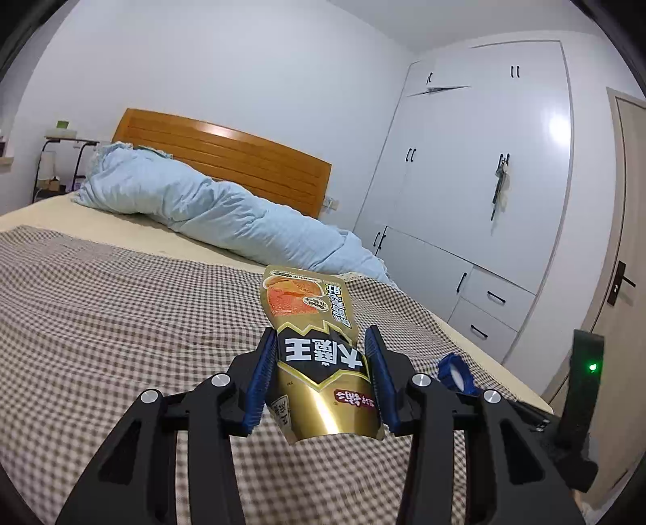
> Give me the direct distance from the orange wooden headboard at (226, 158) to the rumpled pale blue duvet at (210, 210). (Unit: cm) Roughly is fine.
Approximately 108 cm.
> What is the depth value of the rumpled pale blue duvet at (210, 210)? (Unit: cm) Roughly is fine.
Depth: 76 cm.
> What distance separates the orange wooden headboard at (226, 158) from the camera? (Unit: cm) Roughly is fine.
159 cm, roughly.
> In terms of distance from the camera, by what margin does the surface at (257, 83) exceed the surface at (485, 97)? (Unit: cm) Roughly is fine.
It's 39 cm deeper.
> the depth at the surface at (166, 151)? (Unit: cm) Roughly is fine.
138 cm or so.
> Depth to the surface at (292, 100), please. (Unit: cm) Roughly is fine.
165 cm, roughly.
